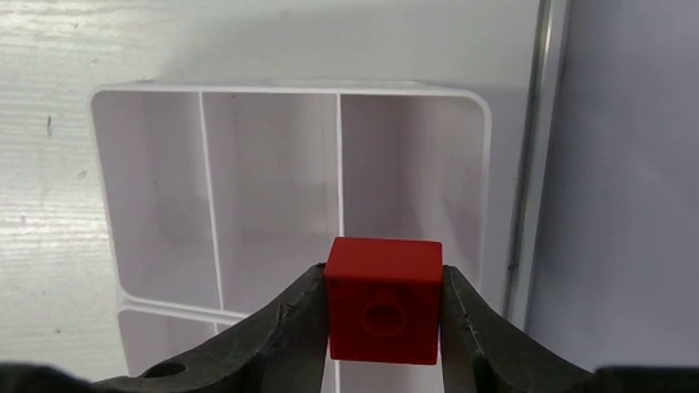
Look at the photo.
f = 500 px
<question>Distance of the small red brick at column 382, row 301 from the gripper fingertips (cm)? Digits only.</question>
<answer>1.5</answer>
